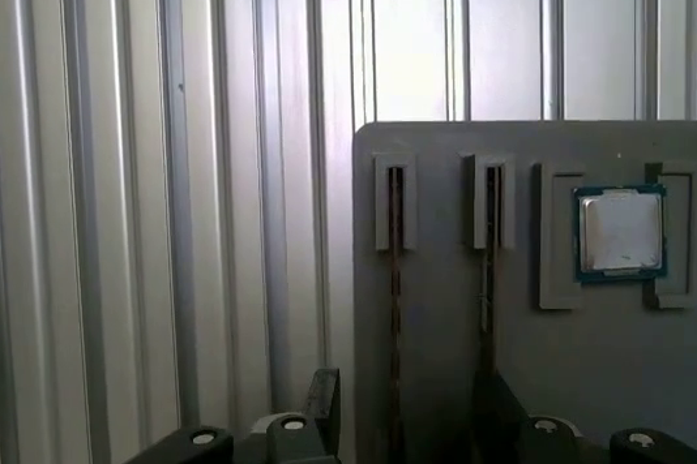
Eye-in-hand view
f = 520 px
Query: What does the square silver processor chip measure across?
Result: 33 millimetres
Query: Please report the distance between the lens and the square silver processor chip.
A) 92 millimetres
B) 196 millimetres
Result: B) 196 millimetres
